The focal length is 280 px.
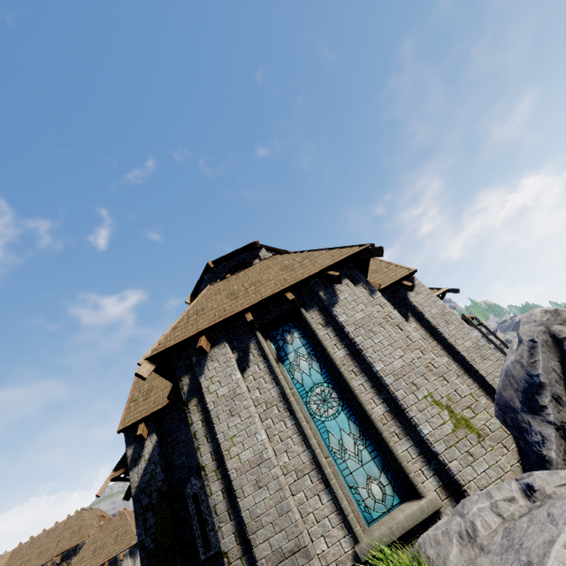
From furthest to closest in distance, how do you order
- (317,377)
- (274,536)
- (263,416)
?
(317,377)
(263,416)
(274,536)

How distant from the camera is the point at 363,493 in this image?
18.4 feet

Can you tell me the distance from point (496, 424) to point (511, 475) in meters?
0.90

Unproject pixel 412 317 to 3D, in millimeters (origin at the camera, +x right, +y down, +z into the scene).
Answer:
(4846, 1307, 10586)

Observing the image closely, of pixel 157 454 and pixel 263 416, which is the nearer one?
pixel 263 416

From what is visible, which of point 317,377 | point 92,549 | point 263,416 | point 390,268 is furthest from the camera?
point 92,549

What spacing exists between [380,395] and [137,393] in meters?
9.12

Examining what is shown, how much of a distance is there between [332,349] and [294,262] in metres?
3.54

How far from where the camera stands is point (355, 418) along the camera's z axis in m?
6.39

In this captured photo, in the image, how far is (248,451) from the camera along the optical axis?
5980 mm

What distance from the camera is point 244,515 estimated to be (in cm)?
537

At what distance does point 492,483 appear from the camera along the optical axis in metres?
5.11

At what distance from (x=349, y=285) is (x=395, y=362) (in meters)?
2.40

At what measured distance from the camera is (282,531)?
514 centimetres

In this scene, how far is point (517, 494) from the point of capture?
4379 mm

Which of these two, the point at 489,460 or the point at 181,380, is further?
the point at 181,380

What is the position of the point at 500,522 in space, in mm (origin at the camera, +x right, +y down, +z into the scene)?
(3135, 3454, 4086)

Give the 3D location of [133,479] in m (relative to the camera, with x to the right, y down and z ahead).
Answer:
(-4.58, 6.01, 8.65)

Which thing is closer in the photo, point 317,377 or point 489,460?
point 489,460

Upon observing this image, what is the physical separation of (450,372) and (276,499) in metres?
4.61

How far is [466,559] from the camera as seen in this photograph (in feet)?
13.0

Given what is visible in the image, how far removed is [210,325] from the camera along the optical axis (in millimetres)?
7543

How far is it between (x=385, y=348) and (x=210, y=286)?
6.91 meters
